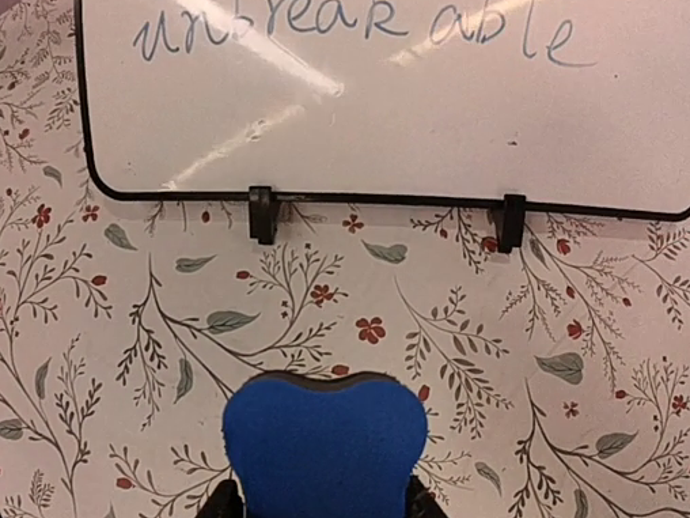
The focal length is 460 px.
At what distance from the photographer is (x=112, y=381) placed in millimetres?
253

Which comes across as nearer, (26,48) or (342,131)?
(342,131)

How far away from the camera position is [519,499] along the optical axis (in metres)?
0.23

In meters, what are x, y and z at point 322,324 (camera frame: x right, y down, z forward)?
(-0.013, 0.038, 0.268)

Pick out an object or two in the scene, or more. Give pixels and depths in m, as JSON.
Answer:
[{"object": "blue eraser", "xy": [323, 468], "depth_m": 0.076}]

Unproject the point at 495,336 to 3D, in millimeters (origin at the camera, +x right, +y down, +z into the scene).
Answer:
(89, 46, 264)

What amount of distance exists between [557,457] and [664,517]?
0.10 metres

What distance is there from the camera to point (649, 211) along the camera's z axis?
0.24 metres

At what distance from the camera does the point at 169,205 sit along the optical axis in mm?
298

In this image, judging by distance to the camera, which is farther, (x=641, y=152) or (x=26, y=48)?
(x=26, y=48)

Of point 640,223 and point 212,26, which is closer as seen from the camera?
point 212,26

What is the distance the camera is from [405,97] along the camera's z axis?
250 millimetres

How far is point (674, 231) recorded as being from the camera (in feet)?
0.95

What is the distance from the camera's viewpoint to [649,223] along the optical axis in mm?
291

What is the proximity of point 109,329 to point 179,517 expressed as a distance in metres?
0.12

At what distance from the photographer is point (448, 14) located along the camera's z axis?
227 mm

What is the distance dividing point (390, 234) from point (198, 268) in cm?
12.2

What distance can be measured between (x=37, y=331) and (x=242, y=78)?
21.5 centimetres
